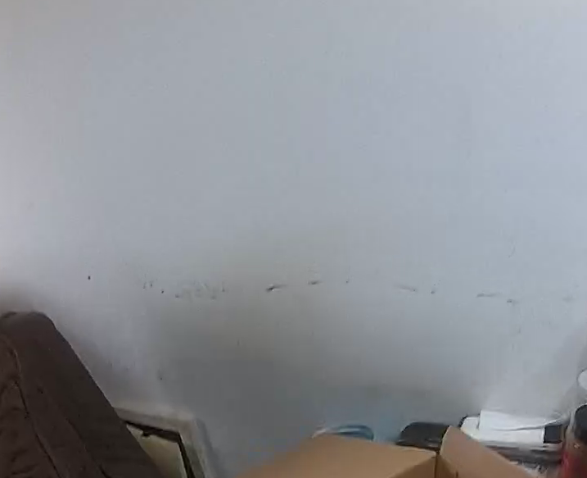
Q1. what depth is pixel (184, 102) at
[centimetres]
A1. 74.1 cm

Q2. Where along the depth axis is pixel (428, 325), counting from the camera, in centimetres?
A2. 64.4 cm

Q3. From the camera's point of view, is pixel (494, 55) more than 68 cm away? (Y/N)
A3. N

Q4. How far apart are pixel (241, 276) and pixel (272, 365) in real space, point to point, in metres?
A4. 0.153 m

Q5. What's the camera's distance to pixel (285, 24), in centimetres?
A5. 63.7 cm

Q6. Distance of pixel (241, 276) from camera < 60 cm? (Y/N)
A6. N

